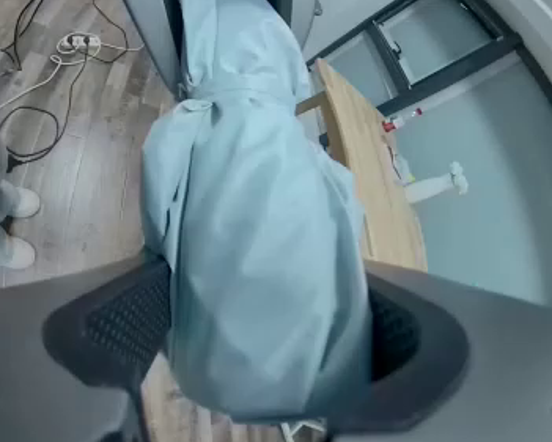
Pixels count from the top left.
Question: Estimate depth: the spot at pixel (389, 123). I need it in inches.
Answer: 40.5 inches, roughly.

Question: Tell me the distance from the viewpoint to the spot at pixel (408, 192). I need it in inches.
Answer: 45.7 inches.

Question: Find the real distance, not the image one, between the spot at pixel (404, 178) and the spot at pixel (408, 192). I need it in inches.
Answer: Close to 2.9 inches.

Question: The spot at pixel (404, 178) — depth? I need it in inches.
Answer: It's about 45.3 inches away.

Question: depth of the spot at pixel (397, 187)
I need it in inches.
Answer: 43.0 inches, roughly.

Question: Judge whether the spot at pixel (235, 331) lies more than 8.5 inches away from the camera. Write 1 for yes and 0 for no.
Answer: 0

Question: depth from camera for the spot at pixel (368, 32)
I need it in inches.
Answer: Around 65.6 inches.

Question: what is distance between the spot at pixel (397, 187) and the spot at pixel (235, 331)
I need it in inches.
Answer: Around 46.4 inches.

